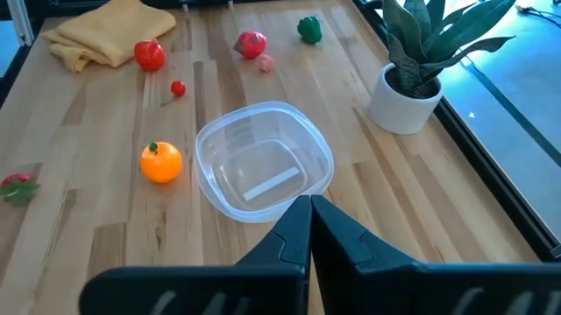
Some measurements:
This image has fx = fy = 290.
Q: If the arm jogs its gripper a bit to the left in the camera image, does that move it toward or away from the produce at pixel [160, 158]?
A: toward
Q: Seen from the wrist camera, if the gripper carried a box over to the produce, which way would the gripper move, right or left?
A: left
